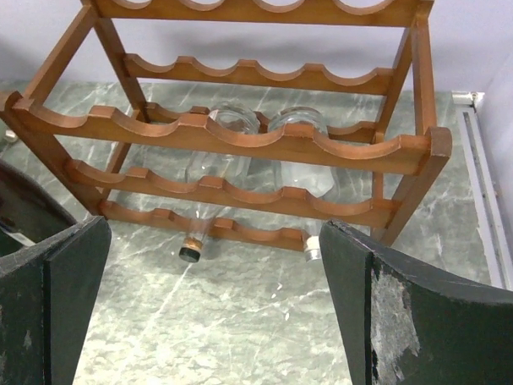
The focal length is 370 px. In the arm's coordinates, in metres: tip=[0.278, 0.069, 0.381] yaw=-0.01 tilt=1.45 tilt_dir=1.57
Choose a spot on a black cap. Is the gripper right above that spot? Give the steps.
Black cap: pixel (190, 254)
Spot straight below the gripper: (256, 356)
Gap right in the image ≈ -0.079 m
Gap up in the image ≈ 0.117 m
Image right, in the arm's axes = (cos(yaw), sin(yaw)) = (cos(-0.01), sin(-0.01)) = (1.000, -0.010)
Image up, in the arm's axes = (-sin(yaw), cos(yaw)) = (0.010, 1.000)
Move = gap right * image right + gap up * image up = -0.079 * (1.000, -0.010) + 0.117 * (0.010, 1.000) = (-0.078, 0.118) m
Goal = tip + move = (0.278, 0.069) + (-0.078, 0.118) = (0.200, 0.187) m
Distance to move = sqrt((-0.078)^2 + 0.118^2) = 0.141 m
Lined up (within 0.02 m)? 0.141 >= 0.02, so no
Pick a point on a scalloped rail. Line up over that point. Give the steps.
Scalloped rail: pixel (312, 78)
Spot straight below the gripper: (256, 356)
Gap right in the image ≈ 0.099 m
Gap up in the image ≈ 0.334 m
Image right, in the arm's axes = (cos(yaw), sin(yaw)) = (cos(-0.01), sin(-0.01)) = (1.000, -0.010)
Image up, in the arm's axes = (-sin(yaw), cos(yaw)) = (0.010, 1.000)
Move = gap right * image right + gap up * image up = 0.099 * (1.000, -0.010) + 0.334 * (0.010, 1.000) = (0.102, 0.333) m
Goal = tip + move = (0.278, 0.069) + (0.102, 0.333) = (0.380, 0.402) m
Distance to move = sqrt(0.102^2 + 0.333^2) = 0.348 m
Lined up to begin with (within 0.02 m)? 0.348 >= 0.02, so no
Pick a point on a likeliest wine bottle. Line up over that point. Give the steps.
Likeliest wine bottle: pixel (11, 199)
Spot straight below the gripper: (256, 356)
Gap right in the image ≈ -0.286 m
Gap up in the image ≈ 0.158 m
Image right, in the arm's axes = (cos(yaw), sin(yaw)) = (cos(-0.01), sin(-0.01)) = (1.000, -0.010)
Image up, in the arm's axes = (-sin(yaw), cos(yaw)) = (0.010, 1.000)
Move = gap right * image right + gap up * image up = -0.286 * (1.000, -0.010) + 0.158 * (0.010, 1.000) = (-0.284, 0.161) m
Goal = tip + move = (0.278, 0.069) + (-0.284, 0.161) = (-0.006, 0.230) m
Distance to move = sqrt((-0.284)^2 + 0.161^2) = 0.326 m
Lined up to begin with (within 0.02 m)? 0.326 >= 0.02, so no
